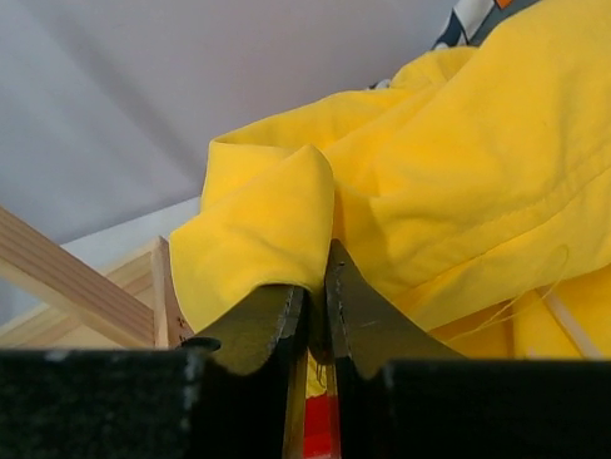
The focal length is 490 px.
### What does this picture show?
A dark two-fingered gripper is at a piece of bright yellow fabric, with pale wooden bars nearby.

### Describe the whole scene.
A large piece of yellow cloth stretches across the view, with a folded end at the tips of a dark gripper. Pale wooden bars are on the left, and a bit of something red shows below, between the gripper's fingers. Behind it all is a plain greyish surface, with some patterned material at the top.

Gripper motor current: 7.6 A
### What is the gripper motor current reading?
The gripper motor current is 7.6 A.

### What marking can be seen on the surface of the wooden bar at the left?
Wood grain lines

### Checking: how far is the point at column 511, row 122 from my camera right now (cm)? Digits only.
18.0

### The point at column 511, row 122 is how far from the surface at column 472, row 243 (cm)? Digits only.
4.8

